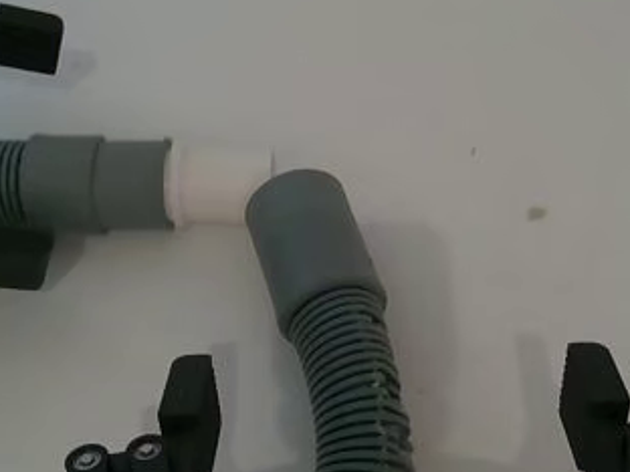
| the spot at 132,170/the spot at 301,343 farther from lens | the spot at 132,170 |
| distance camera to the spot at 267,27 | 24.8 cm |
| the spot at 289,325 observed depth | 16.5 cm |
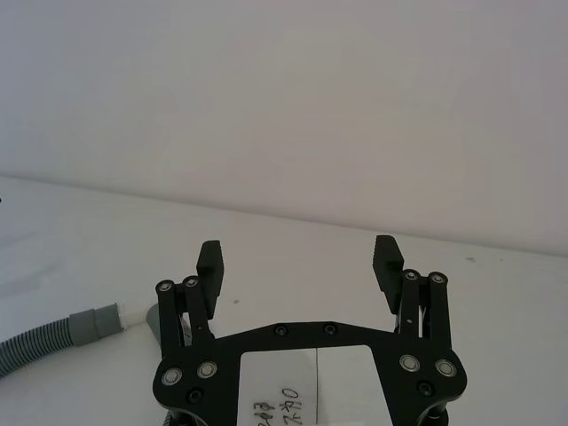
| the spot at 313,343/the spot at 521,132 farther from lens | the spot at 521,132 |
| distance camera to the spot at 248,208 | 47.0 cm |
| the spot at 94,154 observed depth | 48.9 cm |
